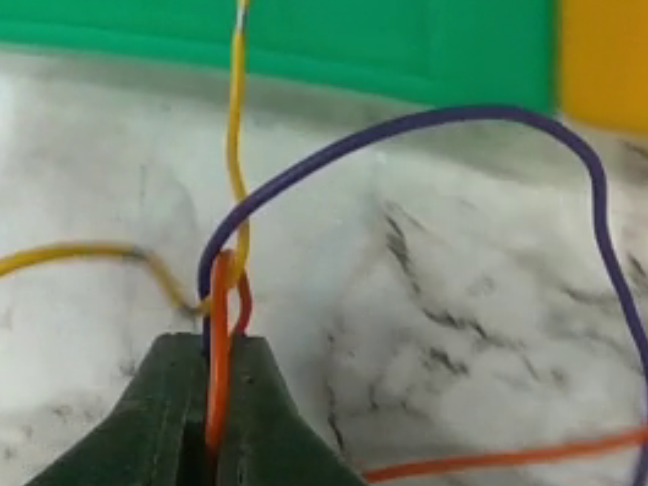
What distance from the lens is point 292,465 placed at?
0.09m

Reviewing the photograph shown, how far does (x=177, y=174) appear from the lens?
0.18 meters

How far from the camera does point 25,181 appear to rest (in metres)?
0.19

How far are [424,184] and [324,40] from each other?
4.4 centimetres

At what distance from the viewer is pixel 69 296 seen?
0.615 feet

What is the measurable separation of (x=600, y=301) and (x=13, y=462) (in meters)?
0.12

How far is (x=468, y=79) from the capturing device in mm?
122

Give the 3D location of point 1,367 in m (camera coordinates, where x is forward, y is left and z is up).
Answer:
(0.192, 0.066, -0.025)

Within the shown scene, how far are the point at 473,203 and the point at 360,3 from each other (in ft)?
0.17

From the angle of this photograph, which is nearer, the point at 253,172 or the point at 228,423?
the point at 228,423

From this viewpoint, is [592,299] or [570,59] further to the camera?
[592,299]

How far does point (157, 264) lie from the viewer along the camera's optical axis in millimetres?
181

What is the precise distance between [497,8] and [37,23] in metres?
0.08

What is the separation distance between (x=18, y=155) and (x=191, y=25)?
0.07 metres

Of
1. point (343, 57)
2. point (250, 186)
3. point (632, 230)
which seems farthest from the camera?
point (250, 186)

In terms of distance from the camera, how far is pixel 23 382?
189 mm

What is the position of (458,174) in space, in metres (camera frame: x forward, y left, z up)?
(0.164, -0.022, 0.012)

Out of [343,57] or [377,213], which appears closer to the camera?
[343,57]

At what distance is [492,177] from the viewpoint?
16.2cm

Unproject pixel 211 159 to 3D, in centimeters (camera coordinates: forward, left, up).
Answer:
(17.9, 2.1, 1.6)

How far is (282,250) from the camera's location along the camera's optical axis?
173mm

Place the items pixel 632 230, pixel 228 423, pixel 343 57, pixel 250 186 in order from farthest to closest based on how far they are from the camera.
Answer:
pixel 250 186 > pixel 632 230 > pixel 343 57 > pixel 228 423
